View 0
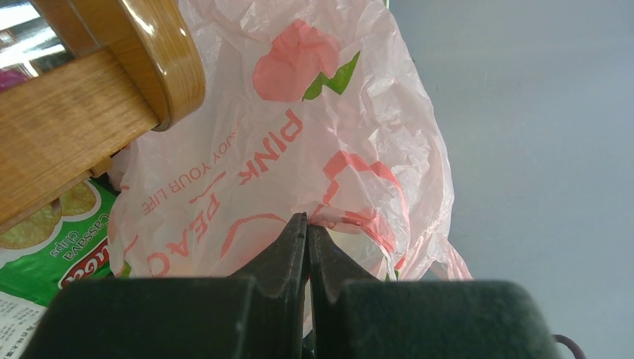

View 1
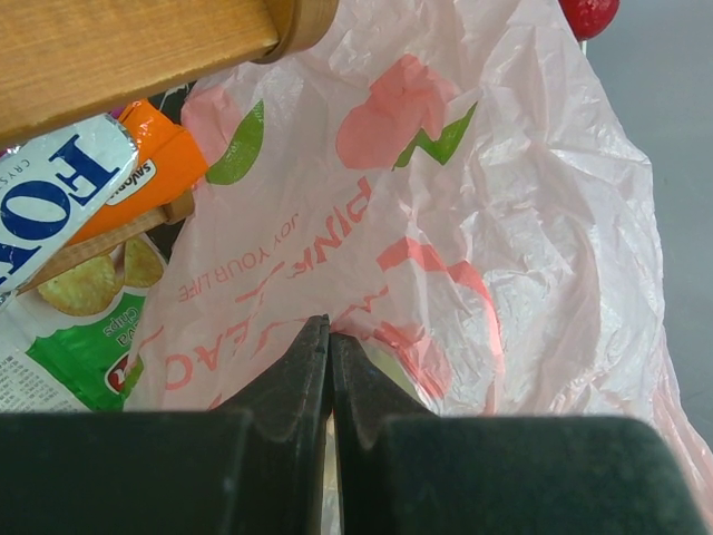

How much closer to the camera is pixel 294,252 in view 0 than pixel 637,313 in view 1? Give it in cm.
9 cm
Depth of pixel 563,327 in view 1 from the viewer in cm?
17 cm
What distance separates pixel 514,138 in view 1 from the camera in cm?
18 cm
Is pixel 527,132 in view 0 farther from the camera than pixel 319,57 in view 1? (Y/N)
Y
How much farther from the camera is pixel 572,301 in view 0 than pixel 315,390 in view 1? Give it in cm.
45 cm
